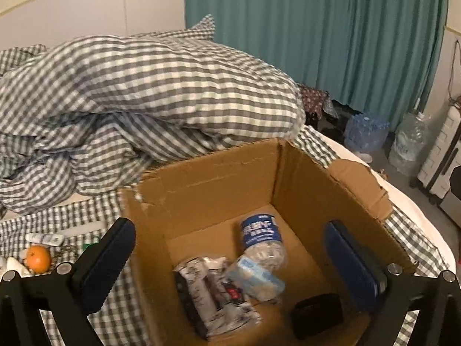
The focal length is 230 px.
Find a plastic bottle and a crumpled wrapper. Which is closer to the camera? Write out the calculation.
Plastic bottle: at (261, 235), depth: about 30.6 cm
Crumpled wrapper: at (216, 290), depth: about 24.9 cm
Comparison: 24.9 < 30.6
Closer: crumpled wrapper
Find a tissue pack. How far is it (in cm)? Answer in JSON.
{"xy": [254, 278], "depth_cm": 26.0}
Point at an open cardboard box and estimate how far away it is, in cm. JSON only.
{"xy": [222, 183], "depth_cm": 34.7}
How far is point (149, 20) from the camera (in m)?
1.030
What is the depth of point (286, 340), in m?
0.227
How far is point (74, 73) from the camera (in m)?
0.296
